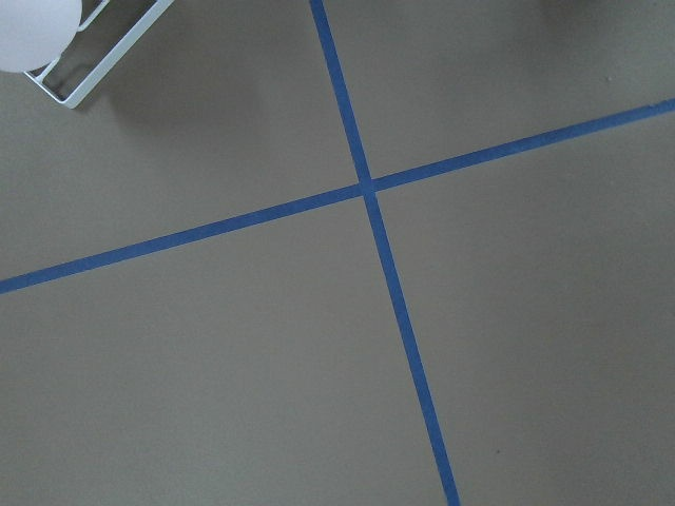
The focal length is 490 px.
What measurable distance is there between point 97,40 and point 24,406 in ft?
0.951

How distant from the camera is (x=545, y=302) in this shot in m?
0.385

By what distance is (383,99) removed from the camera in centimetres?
38.1

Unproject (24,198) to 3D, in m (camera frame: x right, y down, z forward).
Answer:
(-0.243, -0.044, 0.379)

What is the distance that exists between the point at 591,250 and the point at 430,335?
0.143 m

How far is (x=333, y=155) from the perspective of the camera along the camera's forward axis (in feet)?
1.252

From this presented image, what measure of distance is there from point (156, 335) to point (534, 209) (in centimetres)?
31.1

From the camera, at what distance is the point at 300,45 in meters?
0.380

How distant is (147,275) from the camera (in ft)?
1.251

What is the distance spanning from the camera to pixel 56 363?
0.382 meters

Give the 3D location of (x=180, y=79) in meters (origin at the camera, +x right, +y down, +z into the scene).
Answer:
(-0.121, -0.136, 0.379)

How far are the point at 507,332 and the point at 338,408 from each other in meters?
0.146

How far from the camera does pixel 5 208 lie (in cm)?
37.9

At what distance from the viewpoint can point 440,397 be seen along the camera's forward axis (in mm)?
385

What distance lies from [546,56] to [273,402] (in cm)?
34.4

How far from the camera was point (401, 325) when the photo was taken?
1.260ft

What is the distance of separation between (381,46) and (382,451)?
31.6 cm

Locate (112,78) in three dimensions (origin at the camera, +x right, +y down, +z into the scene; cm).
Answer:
(-17.4, -13.7, 37.8)
